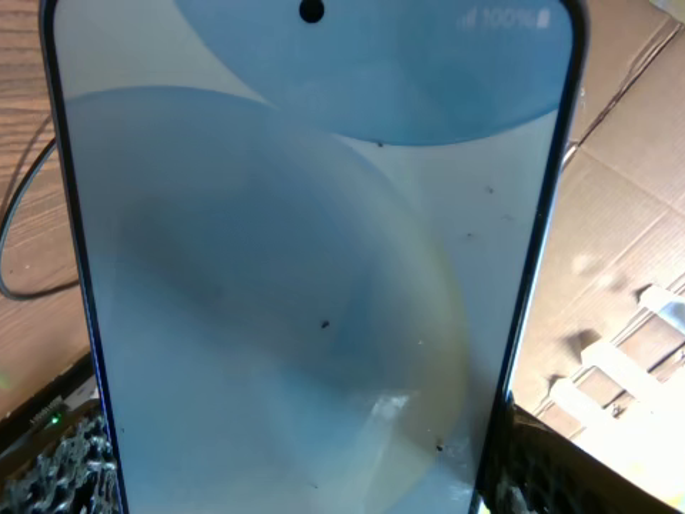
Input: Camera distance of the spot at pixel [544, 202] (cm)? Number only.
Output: 7.2
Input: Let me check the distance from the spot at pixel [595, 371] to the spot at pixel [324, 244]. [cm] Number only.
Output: 106.5
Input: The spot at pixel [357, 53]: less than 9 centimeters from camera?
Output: Yes
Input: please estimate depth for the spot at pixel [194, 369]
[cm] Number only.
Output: 7.9
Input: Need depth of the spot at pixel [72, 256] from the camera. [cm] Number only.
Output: 38.7
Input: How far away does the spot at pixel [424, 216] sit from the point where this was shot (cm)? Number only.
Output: 7.2
